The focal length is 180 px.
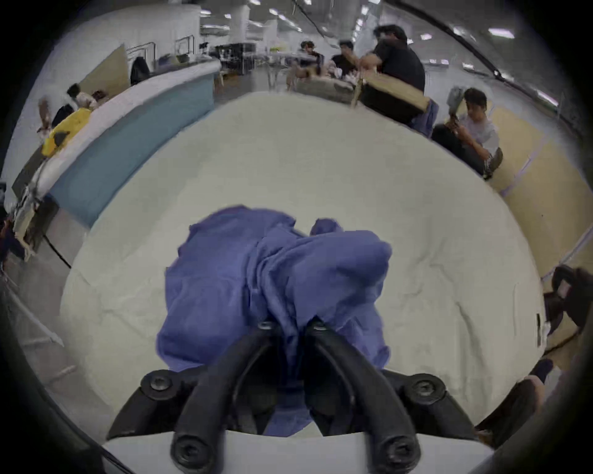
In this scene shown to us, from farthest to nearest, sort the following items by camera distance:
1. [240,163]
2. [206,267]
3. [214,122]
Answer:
[214,122] > [240,163] > [206,267]

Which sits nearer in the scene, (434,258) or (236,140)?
(434,258)

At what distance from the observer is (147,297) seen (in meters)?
0.15

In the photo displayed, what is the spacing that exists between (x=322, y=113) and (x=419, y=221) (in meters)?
0.50

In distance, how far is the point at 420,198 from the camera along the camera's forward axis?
339 mm

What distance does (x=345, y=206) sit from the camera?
27.9 centimetres

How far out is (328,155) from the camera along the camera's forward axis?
357 mm

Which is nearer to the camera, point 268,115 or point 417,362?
point 417,362

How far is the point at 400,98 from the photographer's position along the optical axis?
0.69 meters

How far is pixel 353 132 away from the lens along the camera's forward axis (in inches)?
18.40

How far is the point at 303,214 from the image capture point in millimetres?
256

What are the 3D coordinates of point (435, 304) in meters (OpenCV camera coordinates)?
(0.216, 0.103, 0.207)

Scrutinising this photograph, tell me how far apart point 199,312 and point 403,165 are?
21.43 inches

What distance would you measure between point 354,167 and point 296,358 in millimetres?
368

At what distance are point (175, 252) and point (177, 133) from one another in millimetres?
377

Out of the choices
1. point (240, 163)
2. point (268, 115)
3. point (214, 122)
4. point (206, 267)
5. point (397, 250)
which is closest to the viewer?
point (206, 267)

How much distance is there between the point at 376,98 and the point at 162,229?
4.092ft

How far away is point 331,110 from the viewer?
0.57m

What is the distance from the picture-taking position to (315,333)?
0.08 meters

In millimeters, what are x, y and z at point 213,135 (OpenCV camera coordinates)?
(-202, -248, 350)

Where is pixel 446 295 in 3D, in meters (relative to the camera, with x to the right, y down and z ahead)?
(0.253, 0.097, 0.216)

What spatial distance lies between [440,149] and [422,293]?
37.39 inches

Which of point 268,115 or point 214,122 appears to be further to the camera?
point 268,115
